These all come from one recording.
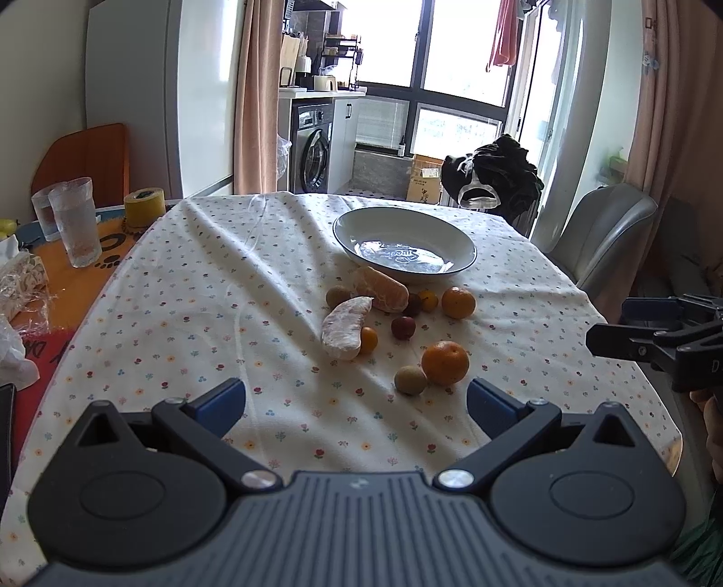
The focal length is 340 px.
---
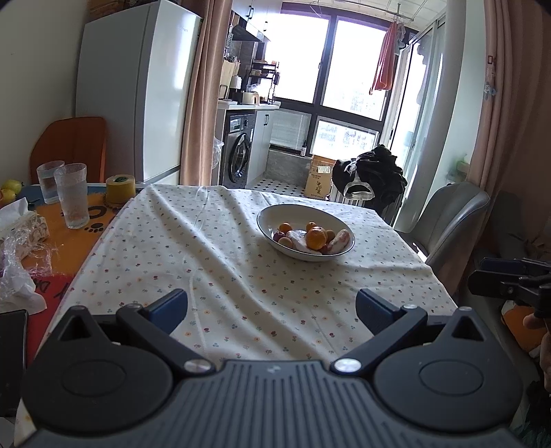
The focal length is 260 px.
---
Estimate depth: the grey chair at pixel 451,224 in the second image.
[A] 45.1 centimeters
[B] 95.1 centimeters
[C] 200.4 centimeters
B
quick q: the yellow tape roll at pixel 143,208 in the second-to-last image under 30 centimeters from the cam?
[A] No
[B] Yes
A
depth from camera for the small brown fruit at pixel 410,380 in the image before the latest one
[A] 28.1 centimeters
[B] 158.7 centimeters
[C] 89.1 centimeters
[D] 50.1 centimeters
A
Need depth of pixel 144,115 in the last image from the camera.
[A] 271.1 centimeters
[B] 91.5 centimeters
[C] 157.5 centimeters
B
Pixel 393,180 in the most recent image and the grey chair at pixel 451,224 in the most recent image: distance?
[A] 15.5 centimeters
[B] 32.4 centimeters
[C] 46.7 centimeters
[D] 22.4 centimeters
C
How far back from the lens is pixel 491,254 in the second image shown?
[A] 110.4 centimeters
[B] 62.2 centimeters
A
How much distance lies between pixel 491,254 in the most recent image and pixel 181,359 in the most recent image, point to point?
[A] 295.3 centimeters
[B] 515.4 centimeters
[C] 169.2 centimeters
C
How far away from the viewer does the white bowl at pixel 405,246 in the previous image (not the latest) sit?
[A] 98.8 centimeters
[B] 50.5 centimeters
B
